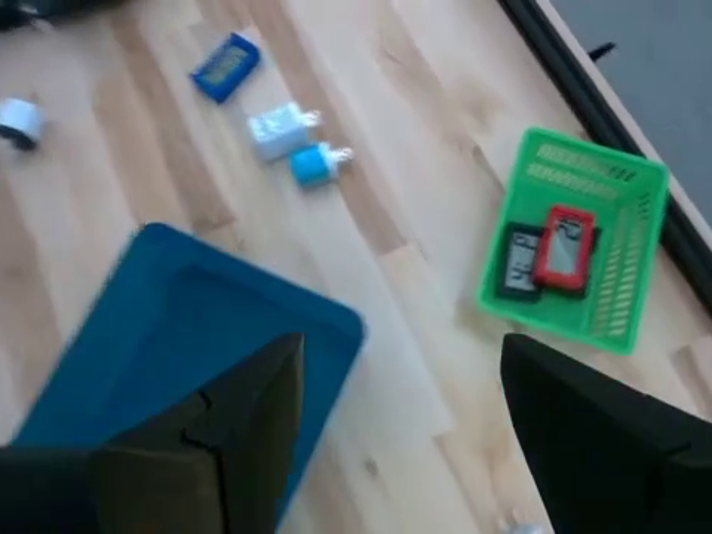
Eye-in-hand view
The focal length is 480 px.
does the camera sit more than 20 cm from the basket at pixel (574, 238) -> yes
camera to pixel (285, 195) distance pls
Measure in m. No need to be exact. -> roughly 0.43 m
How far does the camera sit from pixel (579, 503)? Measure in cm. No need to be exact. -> roughly 7 cm
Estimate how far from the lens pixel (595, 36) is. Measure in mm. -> roughly 1510 mm
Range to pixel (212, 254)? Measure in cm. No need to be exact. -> roughly 36 cm
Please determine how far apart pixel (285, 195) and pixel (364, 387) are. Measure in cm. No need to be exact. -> roughly 18 cm
